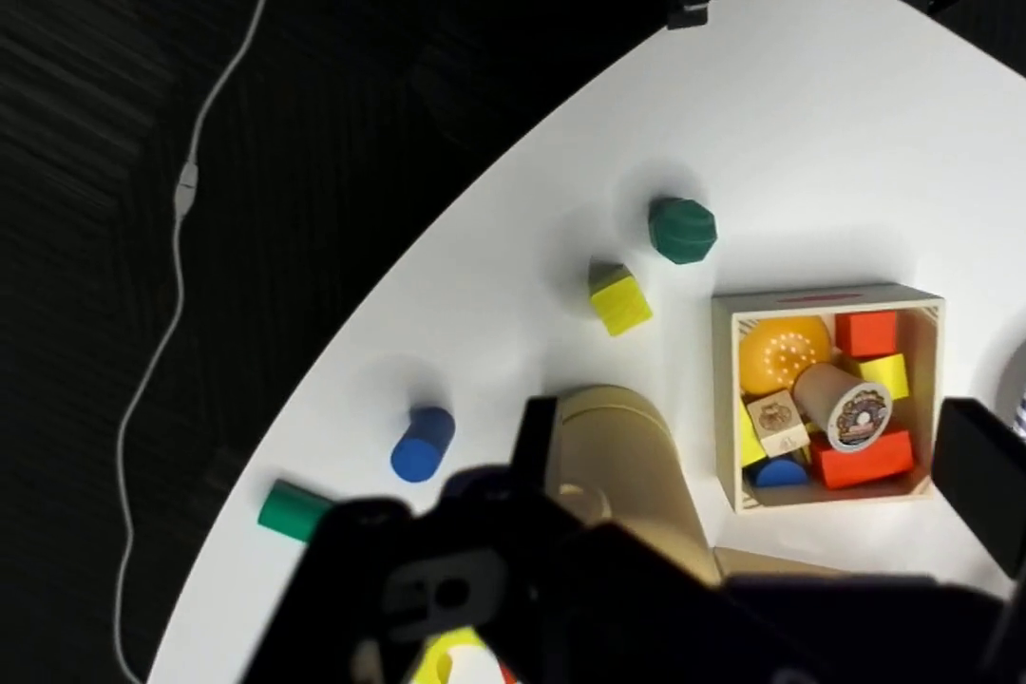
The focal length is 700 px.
### To grasp the blue cylinder at (423, 444), what opening width is needed?
a. 1.1 in
b. 0.7 in
c. 0.4 in
a. 1.1 in

### Estimate, in the real 3D scene, the distance from the green block at (683, 231) to the blue cylinder at (423, 444).
a. 15.9 in
b. 4.1 in
c. 8.0 in
d. 31.4 in
c. 8.0 in

